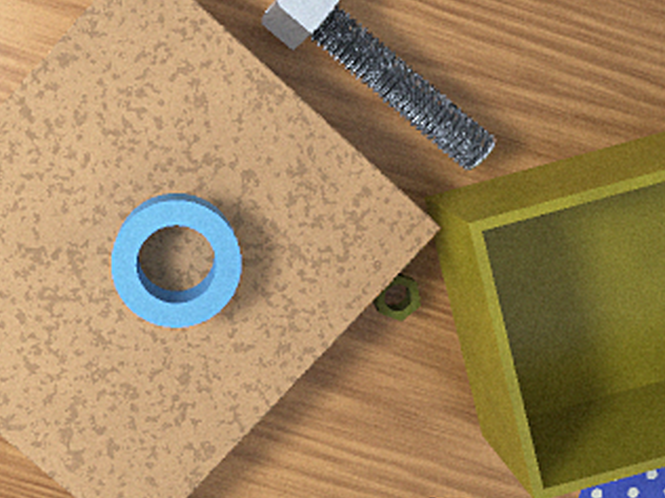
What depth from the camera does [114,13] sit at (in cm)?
34.9

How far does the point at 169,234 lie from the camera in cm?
37.2

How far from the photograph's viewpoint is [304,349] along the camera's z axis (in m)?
0.392

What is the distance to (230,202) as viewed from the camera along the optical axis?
14.69 inches

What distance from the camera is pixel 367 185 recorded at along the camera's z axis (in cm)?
38.2

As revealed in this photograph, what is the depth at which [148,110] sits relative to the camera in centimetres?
35.9

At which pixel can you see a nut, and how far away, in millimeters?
(405,305), 426 millimeters

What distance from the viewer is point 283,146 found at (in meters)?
0.372

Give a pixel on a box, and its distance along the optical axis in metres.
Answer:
(51, 223), 0.362 metres

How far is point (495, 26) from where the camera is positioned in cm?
41.3

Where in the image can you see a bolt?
[373, 64]
